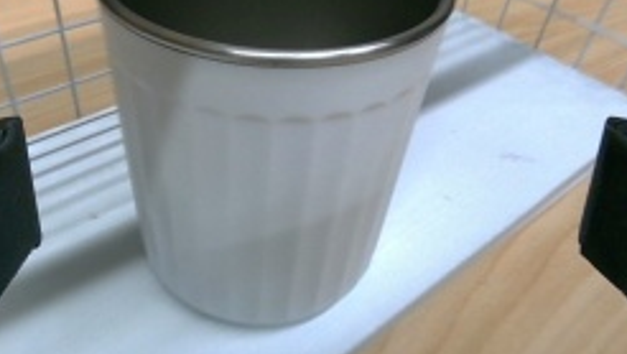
Distance from camera to pixel 460,322: does it exceed 40 cm?
A. Yes
B. No
-> B. No
How far off is pixel 47,133 from pixel 460,322?
A. 18.3 cm
B. 39.5 cm
-> A. 18.3 cm
please estimate depth for pixel 549,87
A. 124.7 cm
B. 61.2 cm
C. 254.0 cm
D. 30.0 cm
-> D. 30.0 cm
In the actual world, pixel 210,34 is how far from pixel 549,87?
A. 20.3 cm
B. 11.0 cm
-> A. 20.3 cm
How far away does pixel 47,133 sit from the point where this was shot?
A. 23.0 cm
B. 109.4 cm
C. 10.5 cm
D. 50.2 cm
-> A. 23.0 cm
Is pixel 159,276 further back in the scene than pixel 533,329?
A. No
B. Yes
-> A. No
From the camera, how far is pixel 424,210?
A. 22.2 cm
B. 83.8 cm
C. 43.2 cm
-> A. 22.2 cm
